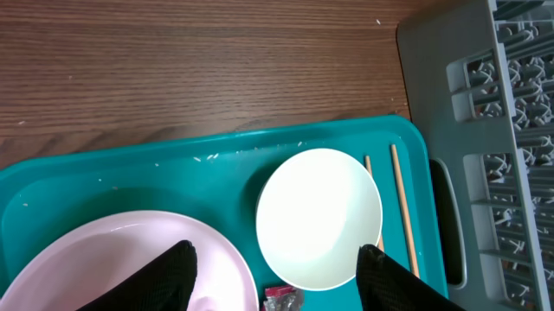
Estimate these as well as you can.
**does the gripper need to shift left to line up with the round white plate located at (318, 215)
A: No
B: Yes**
A

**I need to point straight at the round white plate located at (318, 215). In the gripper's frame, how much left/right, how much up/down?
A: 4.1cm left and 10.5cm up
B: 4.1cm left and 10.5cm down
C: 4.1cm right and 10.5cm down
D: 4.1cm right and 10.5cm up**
C

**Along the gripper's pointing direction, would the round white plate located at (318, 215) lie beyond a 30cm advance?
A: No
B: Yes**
A

